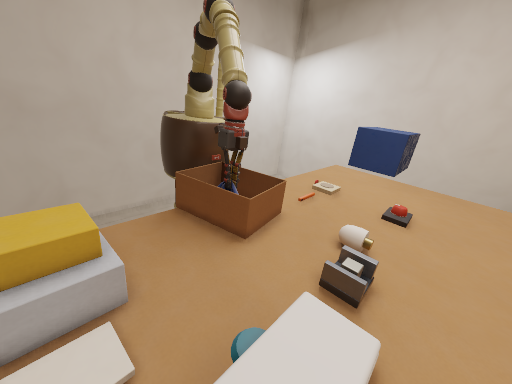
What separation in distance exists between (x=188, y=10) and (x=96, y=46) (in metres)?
0.884

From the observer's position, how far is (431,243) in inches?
30.52

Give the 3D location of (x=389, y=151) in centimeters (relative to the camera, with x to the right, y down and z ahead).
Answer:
(93.9, -28.5, 158.9)

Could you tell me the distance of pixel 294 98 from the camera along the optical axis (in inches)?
136.21

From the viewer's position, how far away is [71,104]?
1.657m

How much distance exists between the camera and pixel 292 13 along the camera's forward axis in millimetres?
2986

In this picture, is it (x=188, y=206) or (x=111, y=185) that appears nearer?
(x=188, y=206)

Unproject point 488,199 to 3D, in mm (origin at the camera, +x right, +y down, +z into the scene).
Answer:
(2331, 75, 2264)

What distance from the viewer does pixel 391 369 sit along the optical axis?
36.8cm

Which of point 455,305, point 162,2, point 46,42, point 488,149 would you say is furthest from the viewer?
point 488,149

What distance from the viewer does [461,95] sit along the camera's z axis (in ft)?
7.365

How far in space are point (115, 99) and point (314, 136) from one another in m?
2.529

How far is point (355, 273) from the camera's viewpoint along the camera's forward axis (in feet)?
1.639

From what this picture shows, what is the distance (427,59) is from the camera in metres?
2.360

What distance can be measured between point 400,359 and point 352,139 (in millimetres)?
2996

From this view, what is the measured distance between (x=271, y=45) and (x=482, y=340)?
329.0 cm

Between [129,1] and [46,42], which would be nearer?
[46,42]

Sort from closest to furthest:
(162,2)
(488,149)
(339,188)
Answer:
(339,188) < (162,2) < (488,149)

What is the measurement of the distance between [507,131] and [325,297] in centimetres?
281.3

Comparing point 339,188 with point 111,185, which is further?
point 111,185

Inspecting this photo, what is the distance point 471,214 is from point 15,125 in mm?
2708

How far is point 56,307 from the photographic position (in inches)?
13.13

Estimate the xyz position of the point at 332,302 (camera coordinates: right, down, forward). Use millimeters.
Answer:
(163, 236, 482)
